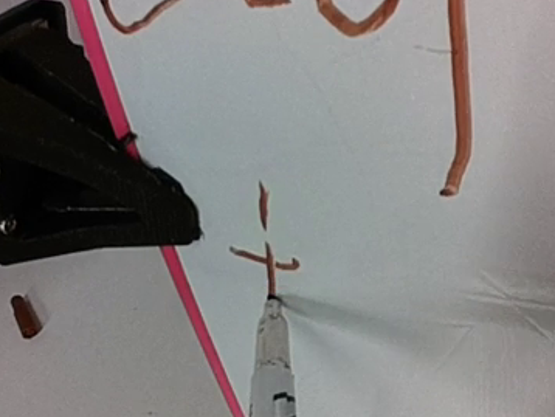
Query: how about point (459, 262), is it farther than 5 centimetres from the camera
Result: yes
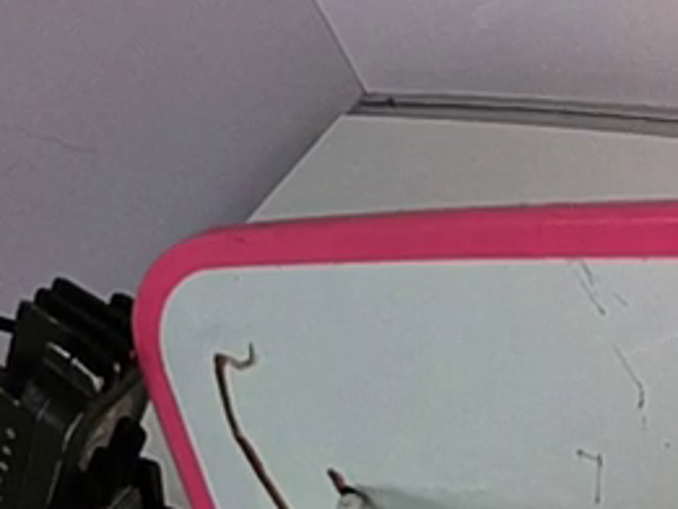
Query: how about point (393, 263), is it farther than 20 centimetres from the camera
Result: no
